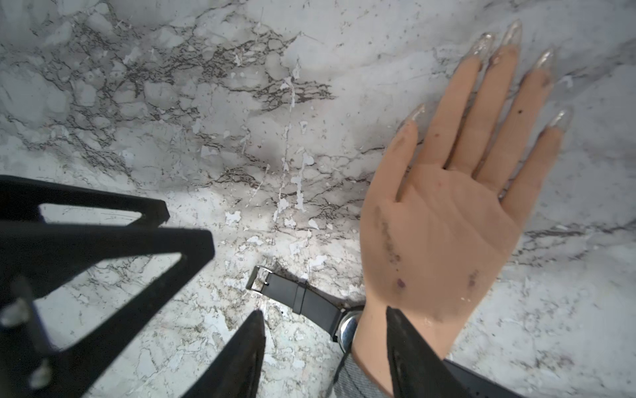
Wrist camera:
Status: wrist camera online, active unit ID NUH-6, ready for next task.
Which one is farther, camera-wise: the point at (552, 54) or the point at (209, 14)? The point at (209, 14)
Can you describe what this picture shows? A mannequin-like hand with clear fingertips lies beside a dark-strapped watch on a grey and white marbled surface, with black gripper parts at the edges of the view.
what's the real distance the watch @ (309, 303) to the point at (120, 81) Roughly 10.6 inches
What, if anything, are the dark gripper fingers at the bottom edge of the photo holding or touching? They appear to be around the wrist of the mannequin-like hand, next to the watch.
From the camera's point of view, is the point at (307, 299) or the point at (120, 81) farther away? The point at (120, 81)
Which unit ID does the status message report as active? Unit ID NUH-6
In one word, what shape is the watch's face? Round
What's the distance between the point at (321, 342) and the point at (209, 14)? Roughly 11.0 inches
